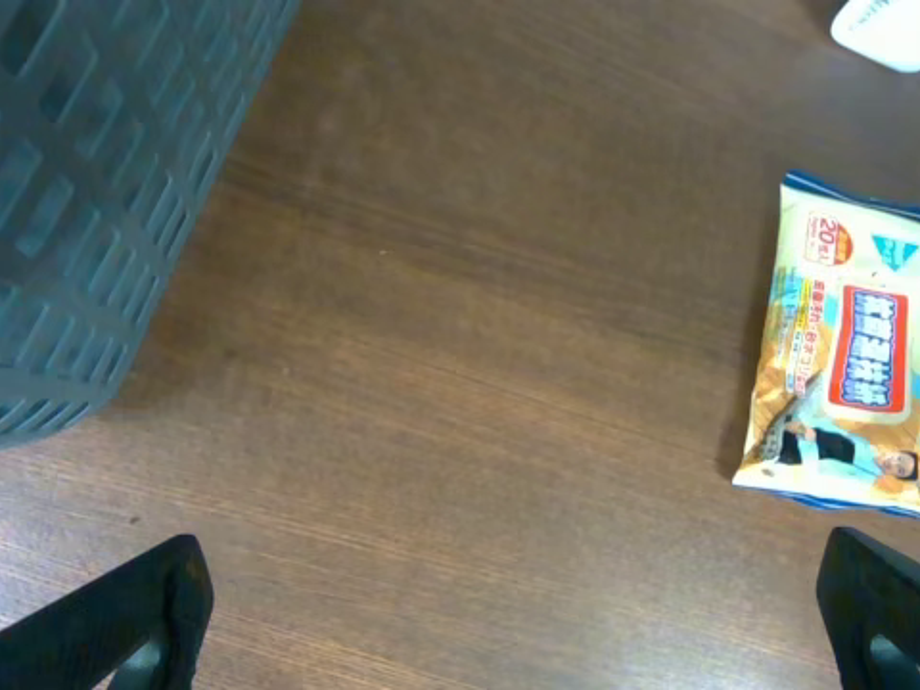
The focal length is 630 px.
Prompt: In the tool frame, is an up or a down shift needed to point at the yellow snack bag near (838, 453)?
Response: It's down.

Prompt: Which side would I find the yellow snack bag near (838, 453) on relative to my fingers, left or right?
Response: Right.

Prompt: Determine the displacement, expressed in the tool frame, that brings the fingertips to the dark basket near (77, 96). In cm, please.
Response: Shift 13.2 cm to the left, 5.8 cm up and 12.8 cm forward.

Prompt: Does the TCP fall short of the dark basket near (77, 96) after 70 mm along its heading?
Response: Yes

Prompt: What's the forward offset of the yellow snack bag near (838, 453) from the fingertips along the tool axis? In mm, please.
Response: Around 243 mm forward.

